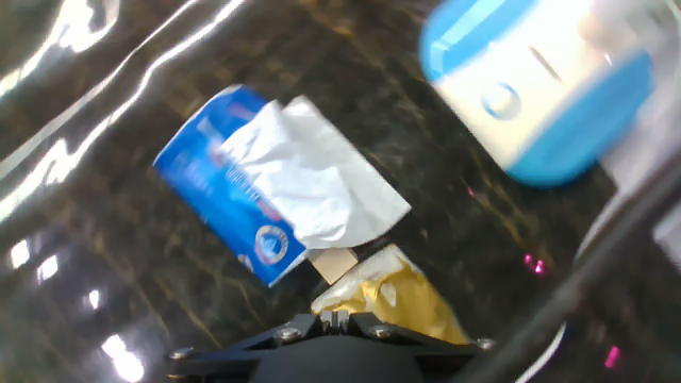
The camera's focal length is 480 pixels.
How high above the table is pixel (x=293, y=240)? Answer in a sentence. Pixel (x=293, y=240) is 4.4 cm above the table.
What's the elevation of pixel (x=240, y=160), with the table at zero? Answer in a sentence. Measured up from the table, pixel (x=240, y=160) is at 5.9 cm.
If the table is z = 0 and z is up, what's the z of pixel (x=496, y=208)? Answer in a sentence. Relative to the table, the height of pixel (x=496, y=208) is 0.0 cm.
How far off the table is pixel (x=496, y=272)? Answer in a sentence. Measured up from the table, pixel (x=496, y=272) is at 0.0 cm.
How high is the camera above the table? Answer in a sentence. The camera is 42.7 cm above the table.
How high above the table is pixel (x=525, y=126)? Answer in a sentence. Measured up from the table, pixel (x=525, y=126) is at 3.2 cm.
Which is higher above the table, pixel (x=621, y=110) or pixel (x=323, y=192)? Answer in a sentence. The one that's higher is pixel (x=323, y=192).
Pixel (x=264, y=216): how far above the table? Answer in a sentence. Measured up from the table, pixel (x=264, y=216) is at 4.8 cm.
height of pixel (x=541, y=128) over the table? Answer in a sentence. Measured up from the table, pixel (x=541, y=128) is at 3.3 cm.
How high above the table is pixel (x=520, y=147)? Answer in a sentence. Relative to the table, the height of pixel (x=520, y=147) is 2.9 cm.
